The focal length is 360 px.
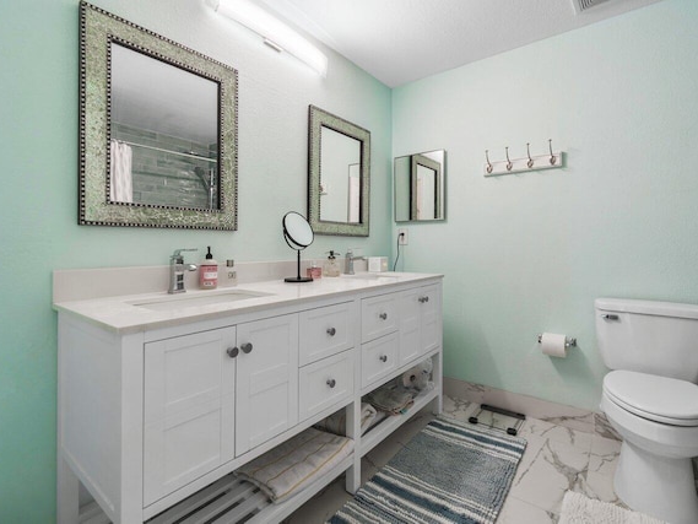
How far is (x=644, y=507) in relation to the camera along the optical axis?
137 centimetres

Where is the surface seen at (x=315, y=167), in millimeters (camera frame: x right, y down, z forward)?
(-190, -547, 2082)

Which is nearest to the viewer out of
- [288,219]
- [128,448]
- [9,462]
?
[128,448]

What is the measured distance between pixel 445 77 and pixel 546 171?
979 millimetres

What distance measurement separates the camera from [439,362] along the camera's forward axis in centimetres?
224

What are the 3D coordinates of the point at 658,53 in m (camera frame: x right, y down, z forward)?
(1.57, -1.06, 1.79)

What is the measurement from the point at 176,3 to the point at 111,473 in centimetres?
167

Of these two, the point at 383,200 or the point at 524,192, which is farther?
the point at 383,200

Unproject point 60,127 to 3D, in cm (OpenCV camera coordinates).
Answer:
(-94, -44, 119)

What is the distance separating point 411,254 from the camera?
2.72m

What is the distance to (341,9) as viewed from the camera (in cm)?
186

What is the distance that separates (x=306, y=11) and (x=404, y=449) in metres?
2.34

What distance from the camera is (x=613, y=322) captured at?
1.76 m

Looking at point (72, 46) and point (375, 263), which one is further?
point (375, 263)

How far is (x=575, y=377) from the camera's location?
2.05 metres

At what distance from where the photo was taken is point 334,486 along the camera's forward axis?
5.19ft

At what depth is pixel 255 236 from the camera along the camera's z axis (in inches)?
70.5

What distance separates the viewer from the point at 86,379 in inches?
39.9

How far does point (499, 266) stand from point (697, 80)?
1299mm

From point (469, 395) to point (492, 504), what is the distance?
1.03 meters

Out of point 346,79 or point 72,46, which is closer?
point 72,46

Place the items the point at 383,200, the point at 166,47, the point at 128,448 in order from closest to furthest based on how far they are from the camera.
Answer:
the point at 128,448 < the point at 166,47 < the point at 383,200

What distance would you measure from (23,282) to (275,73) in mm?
1419
